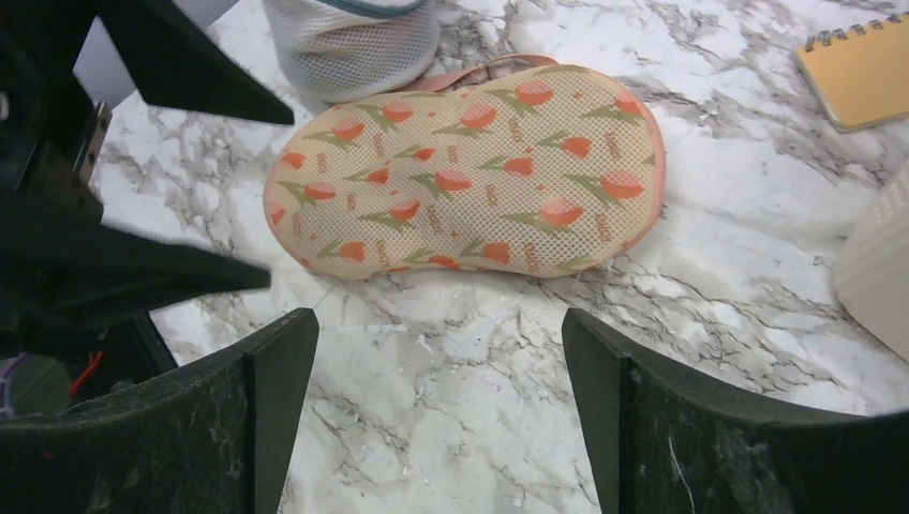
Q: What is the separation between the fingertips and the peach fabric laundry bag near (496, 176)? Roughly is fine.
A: ~22 centimetres.
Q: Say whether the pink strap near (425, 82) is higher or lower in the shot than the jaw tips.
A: Higher.
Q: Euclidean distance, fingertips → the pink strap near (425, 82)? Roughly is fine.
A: ~36 centimetres.
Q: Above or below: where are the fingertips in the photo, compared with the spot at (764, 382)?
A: Above.
